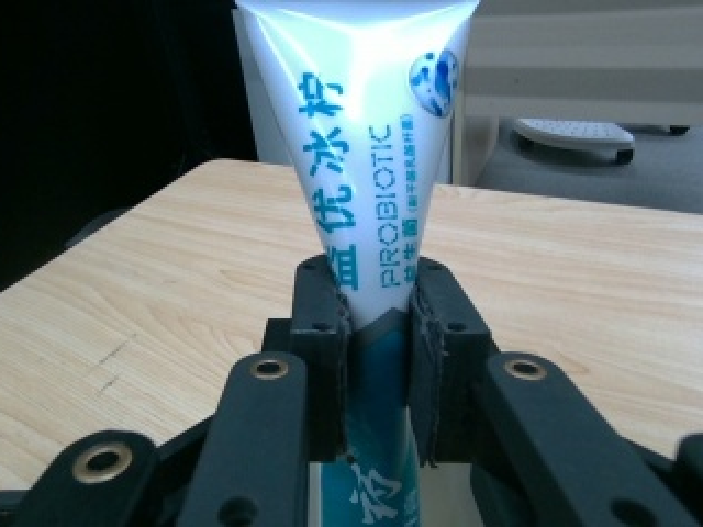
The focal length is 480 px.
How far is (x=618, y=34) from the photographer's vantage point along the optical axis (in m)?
1.122

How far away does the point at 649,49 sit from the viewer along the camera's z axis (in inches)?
43.89

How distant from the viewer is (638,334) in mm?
275

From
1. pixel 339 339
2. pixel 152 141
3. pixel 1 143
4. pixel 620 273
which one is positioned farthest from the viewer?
pixel 152 141

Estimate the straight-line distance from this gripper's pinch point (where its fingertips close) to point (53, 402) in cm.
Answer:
24.8

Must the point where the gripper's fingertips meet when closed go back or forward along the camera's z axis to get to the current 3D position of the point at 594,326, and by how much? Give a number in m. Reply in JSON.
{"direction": "forward", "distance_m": 0.172}

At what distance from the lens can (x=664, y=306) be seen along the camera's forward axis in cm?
29.2

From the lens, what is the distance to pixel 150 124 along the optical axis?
4.940 ft

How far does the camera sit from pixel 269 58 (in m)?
0.076

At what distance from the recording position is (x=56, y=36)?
1185mm

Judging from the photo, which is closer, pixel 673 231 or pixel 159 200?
pixel 673 231

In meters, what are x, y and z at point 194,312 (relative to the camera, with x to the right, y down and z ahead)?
(-0.109, 0.034, 0.325)

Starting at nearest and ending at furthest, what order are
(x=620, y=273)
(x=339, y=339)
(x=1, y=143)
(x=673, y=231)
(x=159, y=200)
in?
1. (x=339, y=339)
2. (x=620, y=273)
3. (x=673, y=231)
4. (x=159, y=200)
5. (x=1, y=143)

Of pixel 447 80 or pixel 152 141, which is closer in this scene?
pixel 447 80

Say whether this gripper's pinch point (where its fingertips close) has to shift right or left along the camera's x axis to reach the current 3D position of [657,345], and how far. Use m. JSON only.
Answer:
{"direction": "right", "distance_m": 0.164}

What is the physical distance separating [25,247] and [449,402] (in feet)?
4.885

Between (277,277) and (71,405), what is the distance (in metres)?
0.154

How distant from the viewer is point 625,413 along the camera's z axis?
235mm

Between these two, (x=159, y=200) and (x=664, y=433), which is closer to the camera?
(x=664, y=433)

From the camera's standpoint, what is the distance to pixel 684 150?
1.745 m

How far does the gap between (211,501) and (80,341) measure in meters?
0.314

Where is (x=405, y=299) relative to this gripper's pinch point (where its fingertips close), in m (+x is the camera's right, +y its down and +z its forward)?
(0.007, 0.000, -0.023)

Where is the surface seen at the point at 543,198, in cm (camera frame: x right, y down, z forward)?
(16.0, -5.4, 40.6)

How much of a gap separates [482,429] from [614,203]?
1641 mm

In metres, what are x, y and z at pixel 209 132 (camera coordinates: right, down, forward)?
(-0.417, -0.385, 1.382)

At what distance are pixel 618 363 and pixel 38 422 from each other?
32.0cm

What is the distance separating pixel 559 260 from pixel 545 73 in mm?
1073
